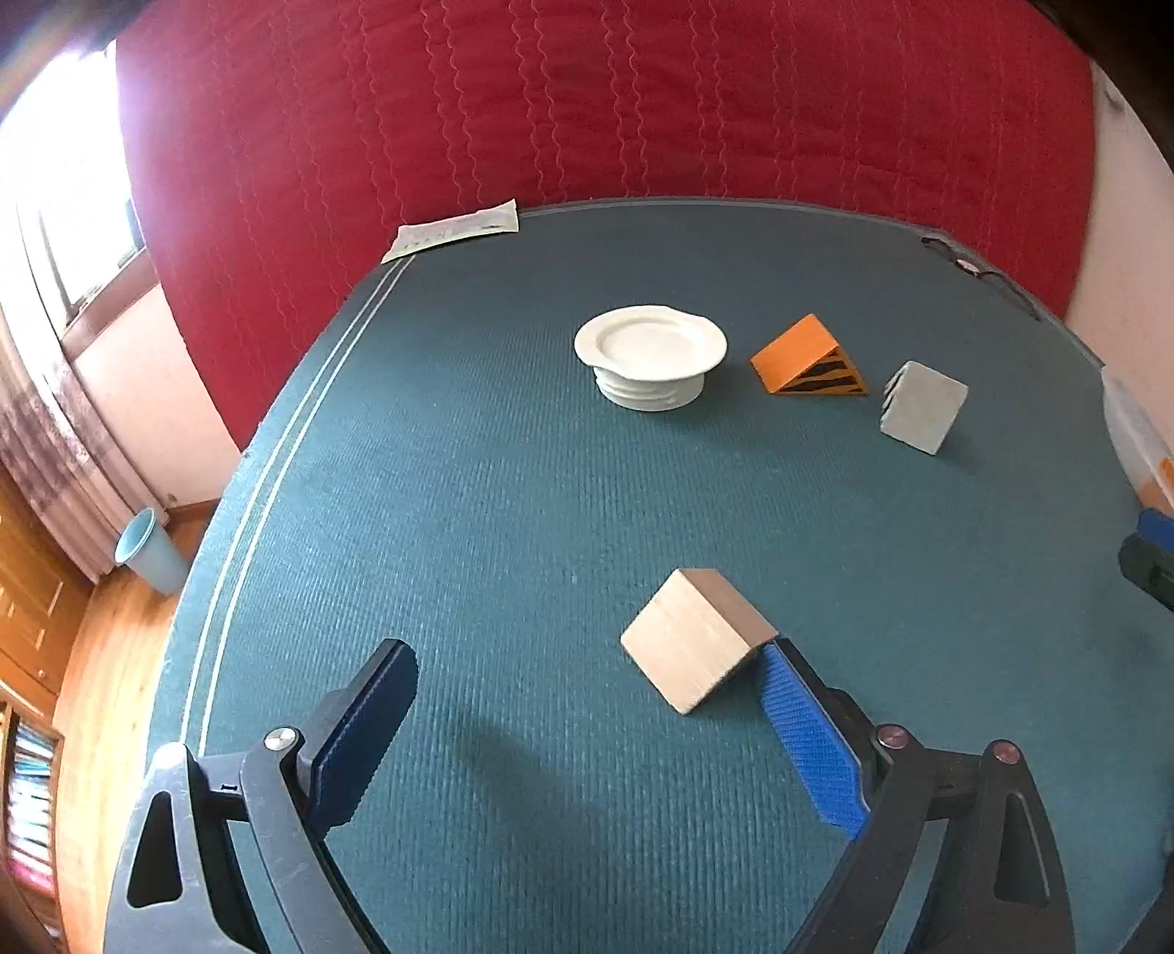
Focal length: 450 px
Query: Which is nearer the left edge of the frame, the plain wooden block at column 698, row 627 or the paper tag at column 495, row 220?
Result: the paper tag
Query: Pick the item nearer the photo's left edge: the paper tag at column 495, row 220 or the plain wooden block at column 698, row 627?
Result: the paper tag
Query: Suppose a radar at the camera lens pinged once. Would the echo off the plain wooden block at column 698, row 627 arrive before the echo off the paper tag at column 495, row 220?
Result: yes
